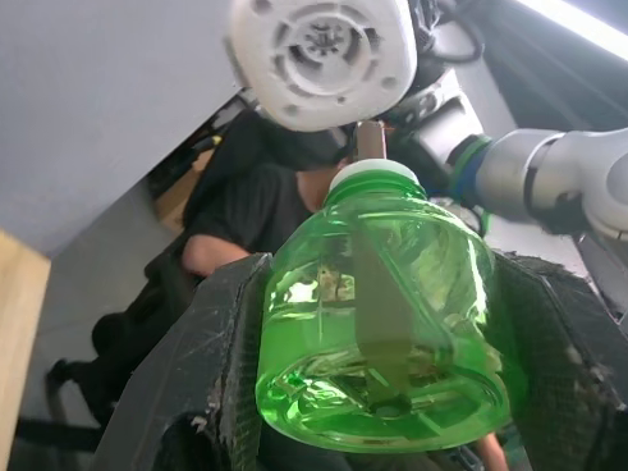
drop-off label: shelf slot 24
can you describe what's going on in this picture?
a gripper with worn black fingers is holding a clear green bottle close to the camera, with a round-cornered white plastic device just above it. behind that there's someone in dark clothes and part of a robot arm on the right. a bright strip light shows in the top right corner.
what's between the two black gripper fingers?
a see-through green bottle is between them.
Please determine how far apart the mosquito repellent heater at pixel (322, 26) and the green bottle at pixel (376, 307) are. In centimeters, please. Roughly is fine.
9
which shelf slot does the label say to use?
it says shelf slot 24.
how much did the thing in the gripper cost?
i can't tell what it cost from a photo.
